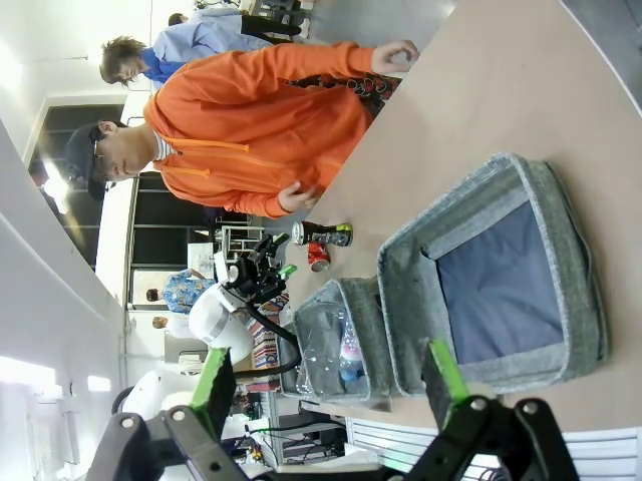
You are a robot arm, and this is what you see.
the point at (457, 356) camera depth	47cm.
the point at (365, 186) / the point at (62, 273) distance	348cm.
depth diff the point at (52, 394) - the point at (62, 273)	-65cm.
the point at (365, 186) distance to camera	75cm.
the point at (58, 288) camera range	283cm.
